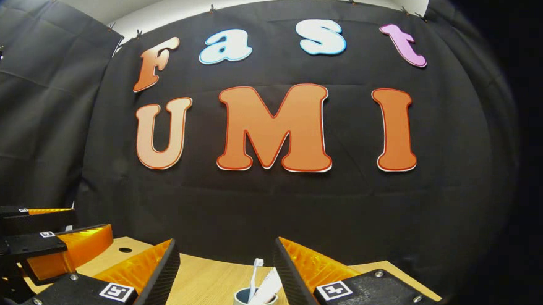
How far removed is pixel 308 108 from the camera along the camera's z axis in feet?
1.938

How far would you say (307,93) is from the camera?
602mm

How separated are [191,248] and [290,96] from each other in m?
0.691

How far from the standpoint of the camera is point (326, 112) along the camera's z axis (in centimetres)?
58.4

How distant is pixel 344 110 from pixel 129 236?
1012 millimetres

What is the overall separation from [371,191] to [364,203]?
0.047 meters

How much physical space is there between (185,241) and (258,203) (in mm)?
328

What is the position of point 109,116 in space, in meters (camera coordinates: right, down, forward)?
(-0.755, -0.210, 0.694)

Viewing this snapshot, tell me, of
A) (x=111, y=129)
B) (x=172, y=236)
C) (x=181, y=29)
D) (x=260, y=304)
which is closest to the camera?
(x=260, y=304)

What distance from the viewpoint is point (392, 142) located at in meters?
0.541

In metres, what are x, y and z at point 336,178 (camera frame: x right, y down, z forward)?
(0.194, 0.082, 0.558)

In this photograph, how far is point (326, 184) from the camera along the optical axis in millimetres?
560

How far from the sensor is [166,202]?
63.0 centimetres

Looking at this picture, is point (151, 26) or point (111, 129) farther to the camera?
point (151, 26)

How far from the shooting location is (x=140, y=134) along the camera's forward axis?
0.692m

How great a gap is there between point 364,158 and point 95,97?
1.225m

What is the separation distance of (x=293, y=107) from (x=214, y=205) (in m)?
0.432

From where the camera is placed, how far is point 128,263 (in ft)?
0.255

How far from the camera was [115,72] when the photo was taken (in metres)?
0.742

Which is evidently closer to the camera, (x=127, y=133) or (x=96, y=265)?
(x=96, y=265)

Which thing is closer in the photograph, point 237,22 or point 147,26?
point 237,22

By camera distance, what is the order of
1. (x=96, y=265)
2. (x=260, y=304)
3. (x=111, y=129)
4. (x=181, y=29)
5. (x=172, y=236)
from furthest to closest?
(x=181, y=29) → (x=111, y=129) → (x=172, y=236) → (x=96, y=265) → (x=260, y=304)

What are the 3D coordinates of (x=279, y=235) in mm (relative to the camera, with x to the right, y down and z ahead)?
(36, 290, 568)
